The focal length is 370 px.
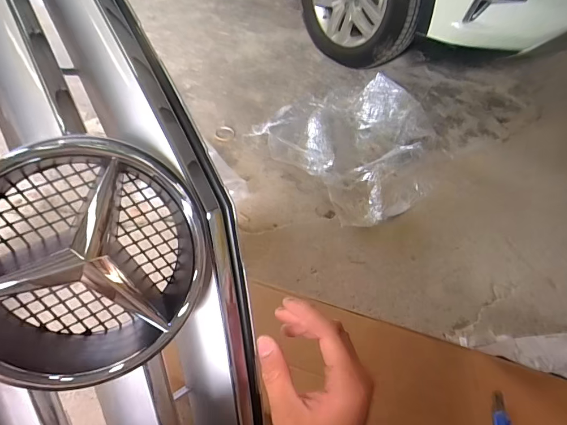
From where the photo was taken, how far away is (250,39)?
2.06 meters

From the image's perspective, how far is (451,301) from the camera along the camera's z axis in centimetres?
103.6

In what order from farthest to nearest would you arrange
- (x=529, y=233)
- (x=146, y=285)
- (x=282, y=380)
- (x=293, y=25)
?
(x=293, y=25), (x=529, y=233), (x=146, y=285), (x=282, y=380)

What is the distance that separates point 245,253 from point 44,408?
81.9cm

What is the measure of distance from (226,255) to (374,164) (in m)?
1.11

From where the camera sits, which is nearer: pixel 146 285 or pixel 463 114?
pixel 146 285

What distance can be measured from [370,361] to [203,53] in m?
1.76

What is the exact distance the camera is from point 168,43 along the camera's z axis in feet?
6.44

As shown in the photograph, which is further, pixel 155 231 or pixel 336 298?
pixel 336 298

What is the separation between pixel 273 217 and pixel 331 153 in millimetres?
353

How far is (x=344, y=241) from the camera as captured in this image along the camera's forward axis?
116.9 cm

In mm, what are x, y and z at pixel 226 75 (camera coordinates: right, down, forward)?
(-288, -688, 1831)

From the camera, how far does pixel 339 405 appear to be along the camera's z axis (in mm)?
272

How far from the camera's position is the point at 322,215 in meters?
1.27

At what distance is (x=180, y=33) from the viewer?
207.8 cm

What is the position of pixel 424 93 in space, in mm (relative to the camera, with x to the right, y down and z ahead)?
(714, -605, 1856)

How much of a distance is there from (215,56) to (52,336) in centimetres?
187.9

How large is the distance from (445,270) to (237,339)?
0.94 metres

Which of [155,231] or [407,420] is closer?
[155,231]

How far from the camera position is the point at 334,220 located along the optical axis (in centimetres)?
124.2

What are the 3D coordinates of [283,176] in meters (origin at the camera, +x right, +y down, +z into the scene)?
(0.001, -0.138, 1.379)

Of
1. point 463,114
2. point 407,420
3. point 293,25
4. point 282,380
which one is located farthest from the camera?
point 293,25

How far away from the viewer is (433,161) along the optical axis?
1438 millimetres
